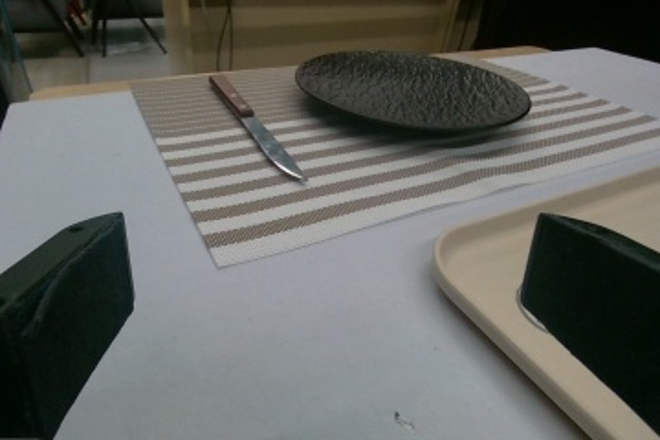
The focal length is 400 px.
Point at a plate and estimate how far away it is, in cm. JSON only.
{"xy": [409, 90], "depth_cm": 38.9}
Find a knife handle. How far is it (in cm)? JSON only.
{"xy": [222, 87], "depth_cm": 37.1}
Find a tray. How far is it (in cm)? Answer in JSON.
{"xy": [483, 250], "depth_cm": 20.8}
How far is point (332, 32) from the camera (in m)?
1.653
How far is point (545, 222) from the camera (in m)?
0.086
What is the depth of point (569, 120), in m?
0.371
